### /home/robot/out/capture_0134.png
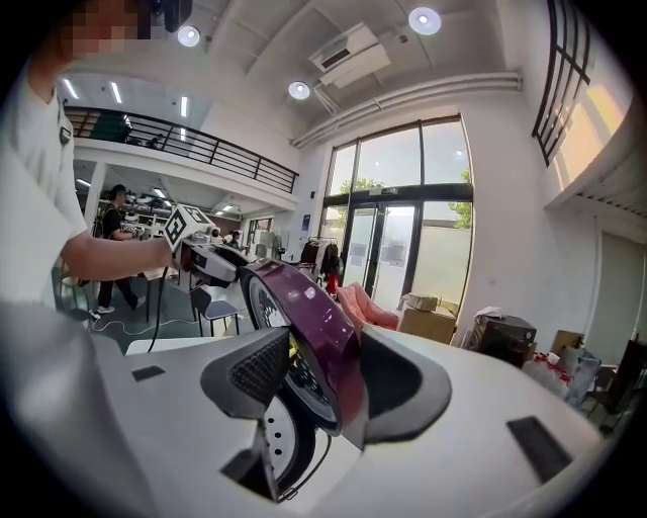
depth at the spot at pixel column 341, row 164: 401 centimetres
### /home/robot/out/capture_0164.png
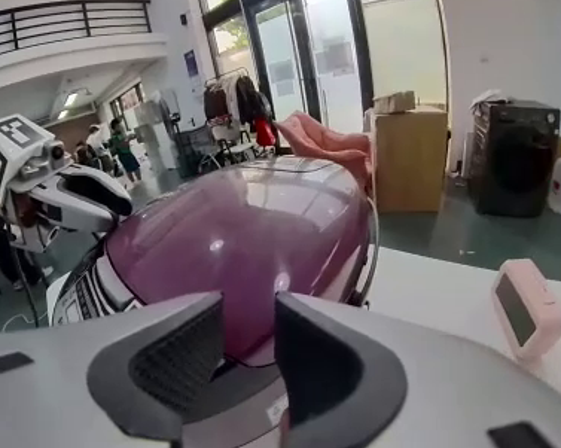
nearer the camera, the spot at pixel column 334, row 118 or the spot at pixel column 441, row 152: The spot at pixel column 441, row 152
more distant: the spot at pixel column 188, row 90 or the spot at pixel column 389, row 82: The spot at pixel column 188, row 90
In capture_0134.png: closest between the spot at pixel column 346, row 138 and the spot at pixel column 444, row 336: The spot at pixel column 444, row 336
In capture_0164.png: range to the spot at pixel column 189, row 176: 381 centimetres
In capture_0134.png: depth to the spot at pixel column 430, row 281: 233 centimetres
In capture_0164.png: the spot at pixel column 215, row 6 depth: 257 centimetres
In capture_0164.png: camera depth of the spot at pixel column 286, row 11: 225 centimetres
